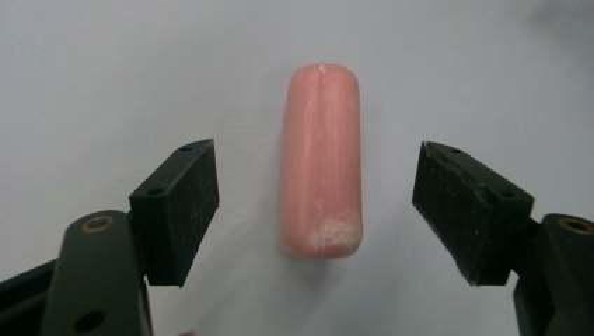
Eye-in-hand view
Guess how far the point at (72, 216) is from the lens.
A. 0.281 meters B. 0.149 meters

B

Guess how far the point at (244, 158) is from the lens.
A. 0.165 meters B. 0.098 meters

A

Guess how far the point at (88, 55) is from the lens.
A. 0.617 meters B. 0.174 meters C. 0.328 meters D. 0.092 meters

B

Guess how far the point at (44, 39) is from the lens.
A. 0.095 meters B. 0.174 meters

B

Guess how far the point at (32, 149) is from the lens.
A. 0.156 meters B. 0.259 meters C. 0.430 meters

A

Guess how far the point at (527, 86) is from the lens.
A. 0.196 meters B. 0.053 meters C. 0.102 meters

A

